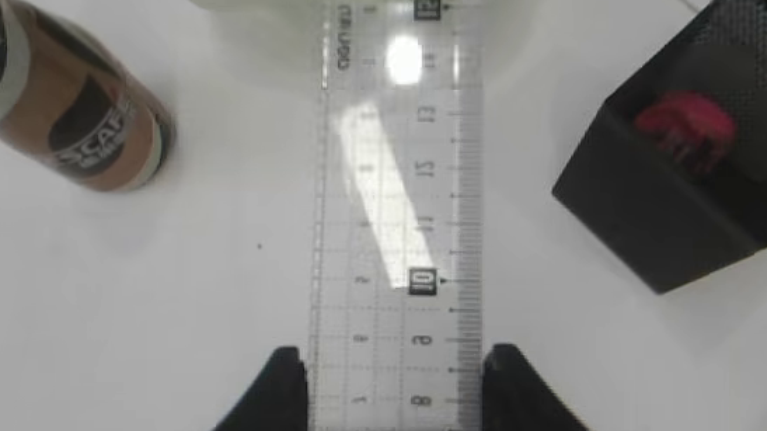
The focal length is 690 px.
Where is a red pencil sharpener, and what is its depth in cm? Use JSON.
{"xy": [682, 132], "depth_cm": 31.3}
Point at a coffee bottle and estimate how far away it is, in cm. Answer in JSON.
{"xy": [66, 105], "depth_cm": 28.0}
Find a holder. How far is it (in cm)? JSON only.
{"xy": [648, 226], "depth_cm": 27.8}
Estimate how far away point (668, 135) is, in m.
0.32
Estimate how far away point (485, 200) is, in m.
0.34
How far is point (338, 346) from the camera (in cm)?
11.4
